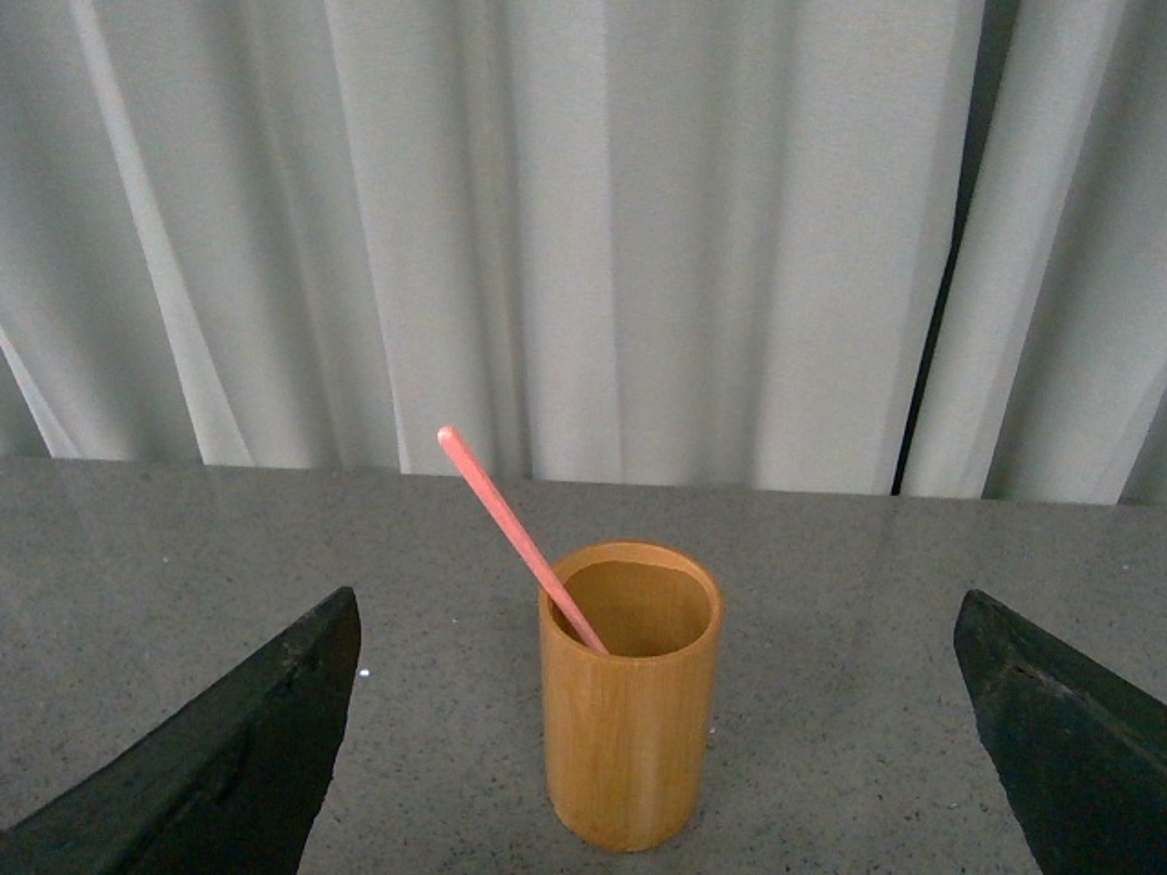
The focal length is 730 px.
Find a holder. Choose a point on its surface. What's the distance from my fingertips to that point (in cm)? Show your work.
Where the fingertips would meet: at (642, 610), depth ≈ 10.0 cm
Holder: at (629, 693), depth ≈ 29.8 cm
Forward = object depth − fingertip depth = 29.8 − 10.0 = 19.8 cm
Right of the fingertips ≈ 1.1 cm
Down from the fingertips ≈ 7.9 cm
Distance = √(forward² + right² + down²) = √(19.8² + 1.1² + 7.9²) = 21.3 cm
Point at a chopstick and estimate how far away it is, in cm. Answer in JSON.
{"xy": [518, 538], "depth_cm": 30.8}
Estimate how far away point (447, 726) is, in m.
0.421
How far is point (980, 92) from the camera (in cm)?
49.6
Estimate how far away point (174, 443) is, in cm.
72.5
